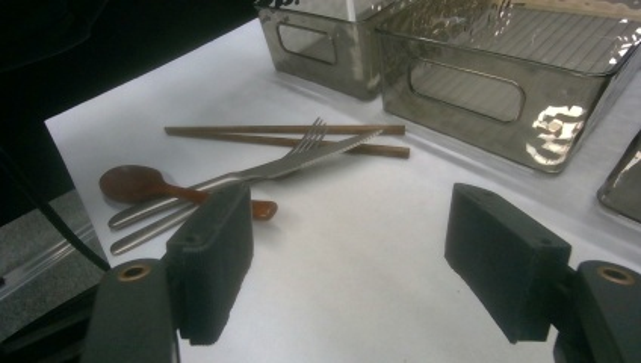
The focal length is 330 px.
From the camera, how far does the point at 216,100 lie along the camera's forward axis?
37.5 cm

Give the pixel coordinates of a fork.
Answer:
(250, 177)

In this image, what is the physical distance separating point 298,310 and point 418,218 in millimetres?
97

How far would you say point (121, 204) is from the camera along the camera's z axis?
0.281 meters

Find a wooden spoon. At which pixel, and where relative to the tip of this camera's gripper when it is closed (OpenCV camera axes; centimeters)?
(142,185), offset (-15.5, -0.4, 15.8)

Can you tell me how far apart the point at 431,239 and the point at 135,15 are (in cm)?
117.1

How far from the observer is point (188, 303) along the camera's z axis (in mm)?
69

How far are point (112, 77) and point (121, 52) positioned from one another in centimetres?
9.2

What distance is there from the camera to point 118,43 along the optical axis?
40.57 inches

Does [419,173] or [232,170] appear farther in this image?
[232,170]

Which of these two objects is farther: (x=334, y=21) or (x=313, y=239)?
(x=334, y=21)

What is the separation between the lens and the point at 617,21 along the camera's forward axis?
0.330 metres

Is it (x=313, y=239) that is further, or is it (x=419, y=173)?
(x=419, y=173)

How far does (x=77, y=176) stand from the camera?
1.059 feet

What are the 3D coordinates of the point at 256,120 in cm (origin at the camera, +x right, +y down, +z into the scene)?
(-6.5, -6.3, 33.4)

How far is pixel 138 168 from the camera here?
0.284m

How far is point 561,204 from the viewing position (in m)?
0.205

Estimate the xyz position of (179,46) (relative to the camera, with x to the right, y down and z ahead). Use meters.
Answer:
(-0.487, -0.468, 1.128)

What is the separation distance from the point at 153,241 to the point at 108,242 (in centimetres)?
4.1

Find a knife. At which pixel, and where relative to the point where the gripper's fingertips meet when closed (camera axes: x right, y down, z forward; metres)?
(303, 162), offset (-0.022, -0.021, 0.142)
